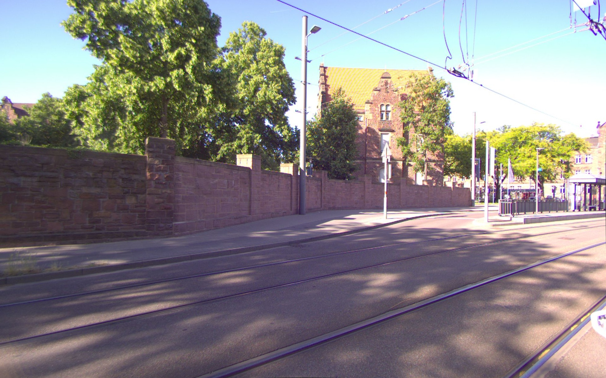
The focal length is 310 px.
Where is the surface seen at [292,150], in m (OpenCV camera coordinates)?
(-1.43, -4.39, 34.50)

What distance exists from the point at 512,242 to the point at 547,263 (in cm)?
299

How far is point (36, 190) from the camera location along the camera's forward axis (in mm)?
7499

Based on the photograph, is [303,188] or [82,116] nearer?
[82,116]

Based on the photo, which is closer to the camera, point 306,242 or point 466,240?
point 306,242

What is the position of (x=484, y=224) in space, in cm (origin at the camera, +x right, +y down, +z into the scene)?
(860, 151, 1488)

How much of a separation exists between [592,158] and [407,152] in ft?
228

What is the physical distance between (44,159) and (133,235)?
2.70 m

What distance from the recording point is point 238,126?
31708mm

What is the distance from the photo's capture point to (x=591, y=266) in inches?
259

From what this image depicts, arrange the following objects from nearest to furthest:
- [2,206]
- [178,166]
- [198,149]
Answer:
[2,206] < [178,166] < [198,149]

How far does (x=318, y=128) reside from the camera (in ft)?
88.3

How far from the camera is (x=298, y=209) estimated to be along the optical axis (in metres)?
17.0

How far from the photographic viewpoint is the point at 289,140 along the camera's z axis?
34836 mm

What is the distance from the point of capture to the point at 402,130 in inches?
1582

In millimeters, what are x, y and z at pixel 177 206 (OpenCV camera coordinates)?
(-3828, 431, 9301)

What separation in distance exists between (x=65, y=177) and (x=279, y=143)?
28.3 metres

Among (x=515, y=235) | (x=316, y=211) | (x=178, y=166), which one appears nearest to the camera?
(x=178, y=166)

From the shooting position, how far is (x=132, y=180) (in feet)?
28.2

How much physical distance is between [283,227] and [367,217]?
6.15 metres

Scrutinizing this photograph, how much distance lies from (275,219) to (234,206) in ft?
6.59

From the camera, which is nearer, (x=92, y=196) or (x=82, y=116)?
(x=92, y=196)

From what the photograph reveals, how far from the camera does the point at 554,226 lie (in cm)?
1467
